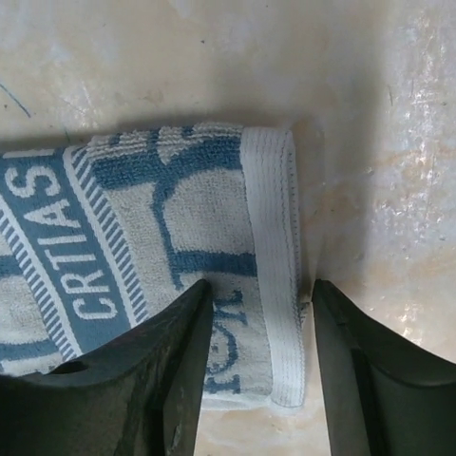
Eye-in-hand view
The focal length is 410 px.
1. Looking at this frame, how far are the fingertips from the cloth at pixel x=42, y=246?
3.1 in
